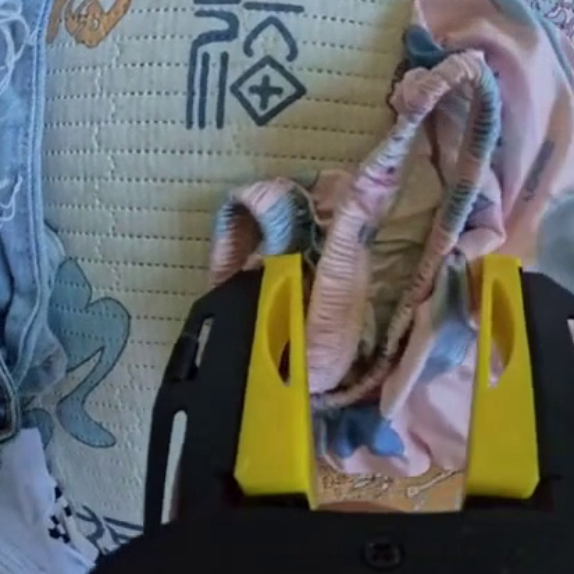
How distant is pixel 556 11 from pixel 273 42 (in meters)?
0.18

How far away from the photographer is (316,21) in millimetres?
175

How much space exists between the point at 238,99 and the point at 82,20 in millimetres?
111

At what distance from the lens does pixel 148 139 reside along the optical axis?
19.8 cm

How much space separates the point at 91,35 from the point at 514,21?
0.768 feet

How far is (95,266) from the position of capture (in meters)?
0.22

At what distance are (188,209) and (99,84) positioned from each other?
88mm

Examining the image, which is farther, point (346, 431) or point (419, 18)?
point (346, 431)

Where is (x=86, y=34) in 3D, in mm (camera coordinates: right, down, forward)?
(-123, -135, 182)

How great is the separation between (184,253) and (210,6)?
133 millimetres

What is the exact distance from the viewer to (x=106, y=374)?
0.24 meters

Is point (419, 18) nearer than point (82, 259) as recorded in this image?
Yes

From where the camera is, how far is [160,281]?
219 millimetres

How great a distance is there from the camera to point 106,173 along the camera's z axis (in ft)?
0.67

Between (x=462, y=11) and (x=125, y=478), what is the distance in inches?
14.29

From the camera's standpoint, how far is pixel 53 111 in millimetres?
196

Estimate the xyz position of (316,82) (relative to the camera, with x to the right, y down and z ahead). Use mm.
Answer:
(11, -104, 184)

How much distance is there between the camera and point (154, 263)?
0.710 ft

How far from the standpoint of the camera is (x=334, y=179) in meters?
0.19

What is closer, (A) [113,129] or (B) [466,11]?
(B) [466,11]

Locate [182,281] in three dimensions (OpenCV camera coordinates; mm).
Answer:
(-58, -2, 218)
